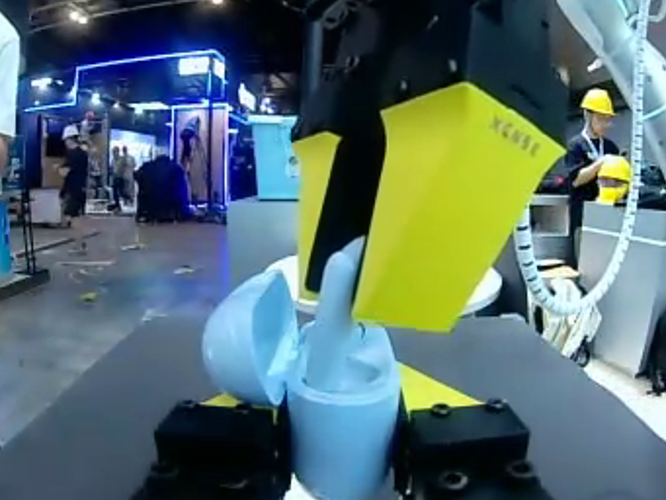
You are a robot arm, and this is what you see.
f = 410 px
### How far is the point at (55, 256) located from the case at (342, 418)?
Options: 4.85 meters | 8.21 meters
4.85 meters

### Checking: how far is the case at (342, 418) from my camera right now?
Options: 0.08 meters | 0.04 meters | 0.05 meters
0.08 meters

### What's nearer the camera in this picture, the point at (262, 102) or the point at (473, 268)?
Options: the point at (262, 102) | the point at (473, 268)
the point at (473, 268)

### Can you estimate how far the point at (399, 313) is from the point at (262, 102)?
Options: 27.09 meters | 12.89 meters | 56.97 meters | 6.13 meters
6.13 meters

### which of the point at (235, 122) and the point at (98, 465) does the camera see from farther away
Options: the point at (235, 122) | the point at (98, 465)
the point at (235, 122)

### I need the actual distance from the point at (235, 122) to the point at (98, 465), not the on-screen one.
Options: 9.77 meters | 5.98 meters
5.98 meters

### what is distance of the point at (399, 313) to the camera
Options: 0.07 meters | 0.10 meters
0.07 meters

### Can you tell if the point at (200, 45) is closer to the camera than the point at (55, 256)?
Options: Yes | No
No

